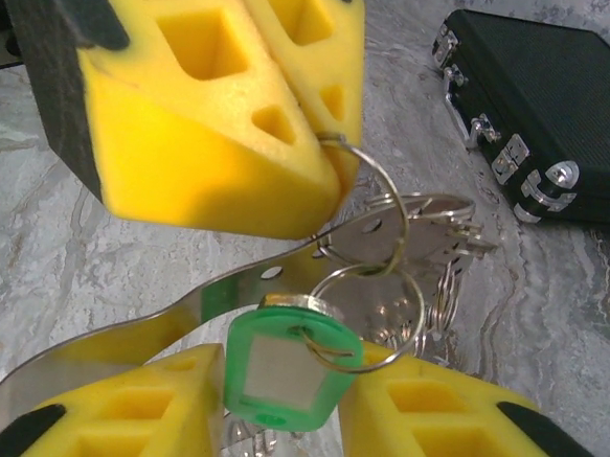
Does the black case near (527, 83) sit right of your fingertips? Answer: yes
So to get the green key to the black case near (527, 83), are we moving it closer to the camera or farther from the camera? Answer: farther
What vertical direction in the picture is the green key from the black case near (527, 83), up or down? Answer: down
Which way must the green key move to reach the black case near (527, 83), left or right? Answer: right
